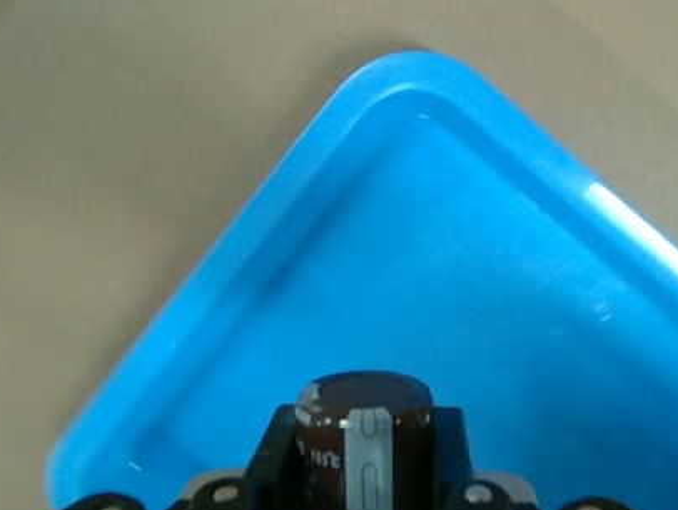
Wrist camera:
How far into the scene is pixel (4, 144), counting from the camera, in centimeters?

30 cm

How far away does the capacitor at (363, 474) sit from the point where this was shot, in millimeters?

131 mm

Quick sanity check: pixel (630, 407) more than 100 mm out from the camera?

yes

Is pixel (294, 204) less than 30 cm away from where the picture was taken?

yes

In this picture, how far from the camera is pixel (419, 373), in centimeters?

29 cm

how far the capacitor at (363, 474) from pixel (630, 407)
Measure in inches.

8 in

